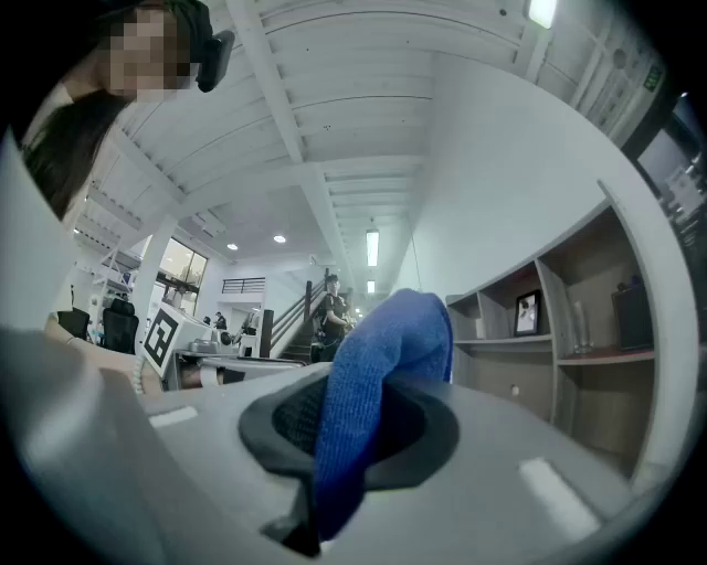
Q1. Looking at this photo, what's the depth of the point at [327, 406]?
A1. 0.07 m

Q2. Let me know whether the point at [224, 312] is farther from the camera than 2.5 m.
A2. Yes

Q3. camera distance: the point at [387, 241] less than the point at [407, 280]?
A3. No

